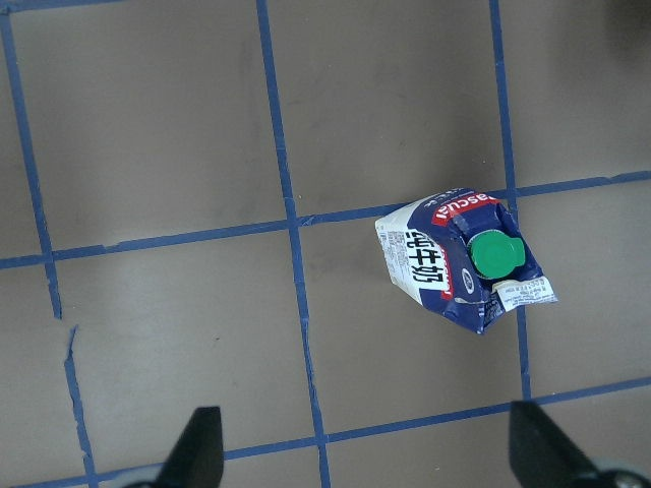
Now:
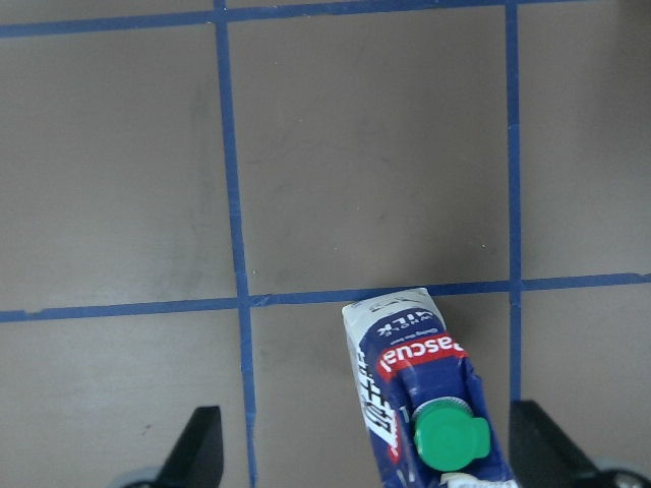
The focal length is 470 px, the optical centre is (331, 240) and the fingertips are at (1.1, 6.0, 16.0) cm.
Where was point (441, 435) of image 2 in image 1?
[490, 252]
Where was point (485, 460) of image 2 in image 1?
[523, 267]
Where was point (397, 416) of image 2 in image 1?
[456, 245]
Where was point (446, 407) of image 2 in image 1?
[490, 233]
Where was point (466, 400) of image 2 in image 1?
[503, 230]
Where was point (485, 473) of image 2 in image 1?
[524, 277]
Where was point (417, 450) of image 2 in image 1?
[475, 265]
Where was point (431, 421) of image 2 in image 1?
[482, 242]
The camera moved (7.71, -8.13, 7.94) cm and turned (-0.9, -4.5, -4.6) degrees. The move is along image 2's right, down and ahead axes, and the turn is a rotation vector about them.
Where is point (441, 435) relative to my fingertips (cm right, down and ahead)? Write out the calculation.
In image 1: (490, 252)
Lens distortion: small
Corrected for the turn = (490, 252) rotated by (0.9, 4.5, 4.6) degrees = (531, 259)
Parallax in y = 259 - 435 = -176 px
Pixels from centre = 259 - 240 = 19 px
Depth = (focal length * move down - pixels from centre * move ahead) / parallax = (470 * (-8.13) - 19 * 7.94) / (-176) = (-3821.1 - 150.86) / (-176) = -3971.96 / (-176) = 22.6 cm
Right of the camera = (x - centre x) * depth / focal length = (441 - 331) * 22.6 / 470 = 5.3 cm
Down from the camera = (y - centre y) * depth / focal length = (435 - 240) * 22.6 / 470 = 9.4 cm
Offset = (right, down, depth) - fingertips = (5.3, 9.4, 22.6) - (1.1, 6.0, 16.0) = (4.2, 3.4, 6.6) cm
Between the fingers? no
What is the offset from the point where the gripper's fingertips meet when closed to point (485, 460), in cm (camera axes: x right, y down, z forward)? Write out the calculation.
In image 1: (523, 267)
Lens distortion: small
Corrected for the turn = (523, 267) rotated by (0.9, 4.5, 4.6) degrees = (565, 278)
Parallax in y = 278 - 460 = -182 px
Pixels from centre = 278 - 240 = 38 px
Depth = (focal length * move down - pixels from centre * move ahead) / parallax = (470 * (-8.13) - 38 * 7.94) / (-182) = (-3821.1 - 301.72) / (-182) = -4122.82 / (-182) = 22.7 cm
Right of the camera = (x - centre x) * depth / focal length = (485 - 331) * 22.7 / 470 = 7.4 cm
Down from the camera = (y - centre y) * depth / focal length = (460 - 240) * 22.7 / 470 = 10.6 cm
Offset = (right, down, depth) - fingertips = (7.4, 10.6, 22.7) - (1.1, 6.0, 16.0) = (6.3, 4.6, 6.7) cm
Between the fingers? no
